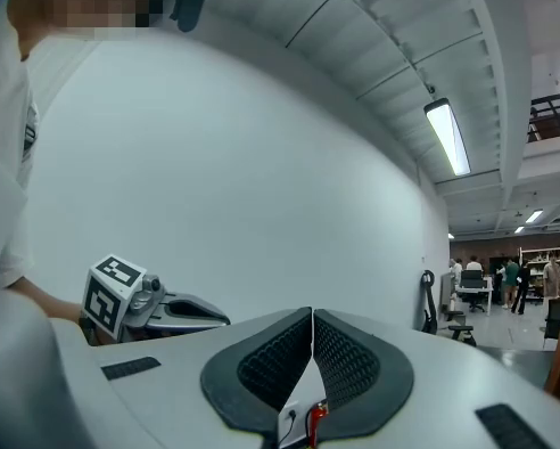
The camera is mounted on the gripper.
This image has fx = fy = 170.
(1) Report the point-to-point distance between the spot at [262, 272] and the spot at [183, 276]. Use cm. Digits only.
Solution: 29.3
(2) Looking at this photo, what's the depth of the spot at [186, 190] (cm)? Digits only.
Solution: 59.3
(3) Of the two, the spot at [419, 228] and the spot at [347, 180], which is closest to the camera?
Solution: spot at [347, 180]
